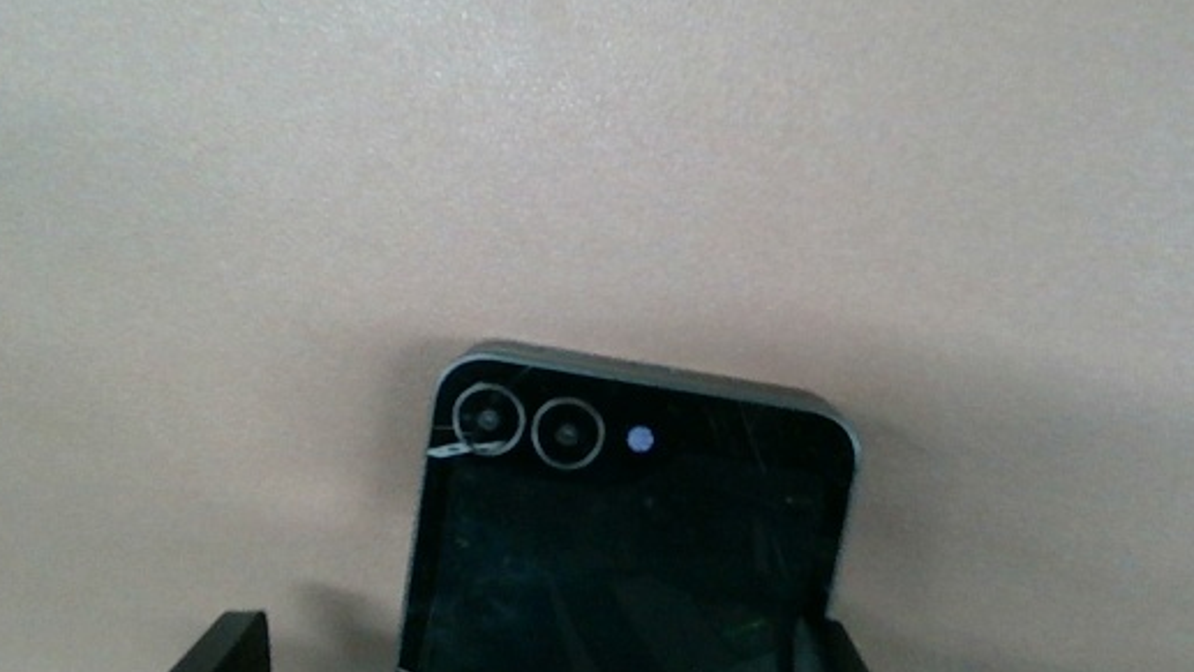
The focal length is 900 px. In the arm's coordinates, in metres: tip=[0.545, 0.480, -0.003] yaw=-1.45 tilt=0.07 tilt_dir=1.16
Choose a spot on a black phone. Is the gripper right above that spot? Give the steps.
Black phone: pixel (617, 622)
Going straight down, the gripper lands at: (540, 638)
Error right in the picture ≈ 0.015 m
Error up in the picture ≈ 0.008 m
Picture right, in the arm's axes = (cos(yaw), sin(yaw)) = (cos(-1.45), sin(-1.45)) = (0.121, -0.993)
Picture up, in the arm's axes = (-sin(yaw), cos(yaw)) = (0.993, 0.121)
Move = error right × picture right + error up × picture up = 0.015 × (0.121, -0.993) + 0.008 × (0.993, 0.121) = (0.010, -0.014) m
Target = tip + move = (0.545, 0.480) + (0.010, -0.014) = (0.555, 0.466) m
Length of the move = √(0.010² + (-0.014)²) = 0.017 m
Lined up (within 0.02 m)? 0.017 < 0.02, so yes
